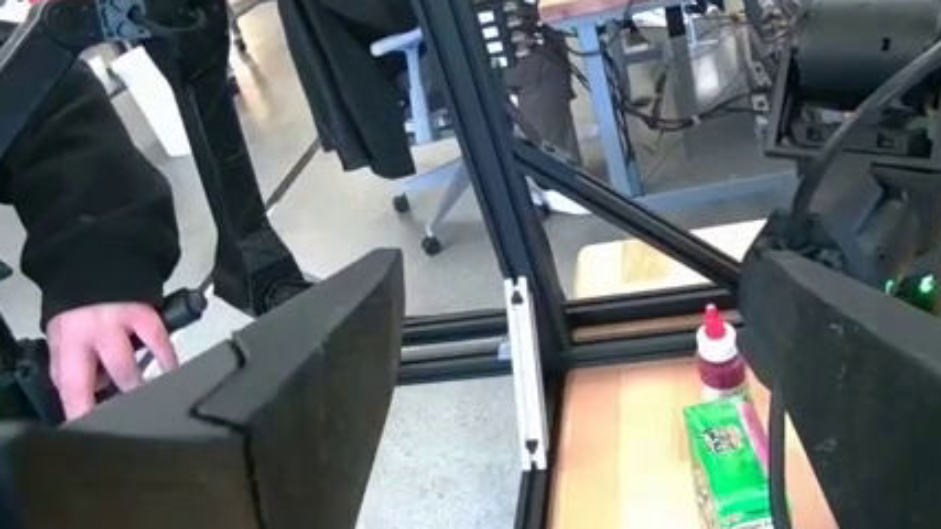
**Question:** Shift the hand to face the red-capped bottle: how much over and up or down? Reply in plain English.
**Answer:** Needs 0.126 meters right and 0.248 meters down to point at the red-capped bottle.

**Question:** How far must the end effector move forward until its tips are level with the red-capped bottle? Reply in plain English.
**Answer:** Around 0.327 meters forward.

